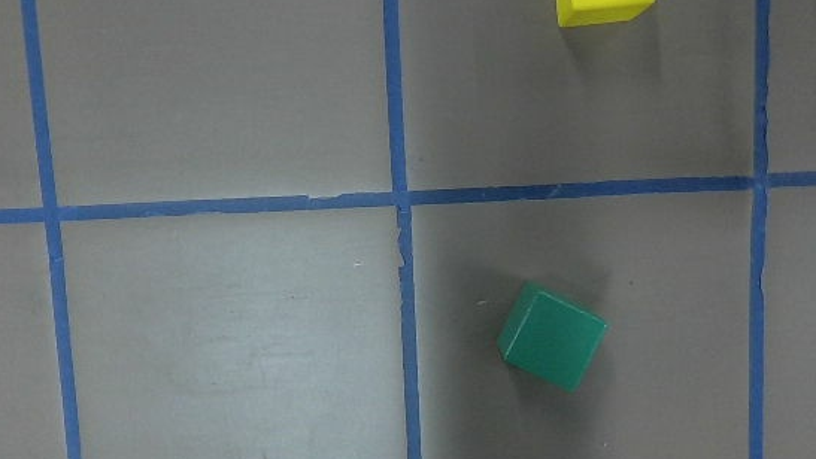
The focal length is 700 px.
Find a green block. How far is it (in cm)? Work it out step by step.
Pixel: (551, 339)
Endpoints: (508, 316), (591, 358)
Span in pixels = √((591 − 508)² + (358 − 316)²) = 93 px
Real span ≈ 6.0 cm
Distance from the camera = focal length × real span / span in pixels = 700 × 6.0 / 93 = 45.2 cm
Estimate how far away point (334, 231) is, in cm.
48.2
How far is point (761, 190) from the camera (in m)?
0.467
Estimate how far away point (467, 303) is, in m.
0.489
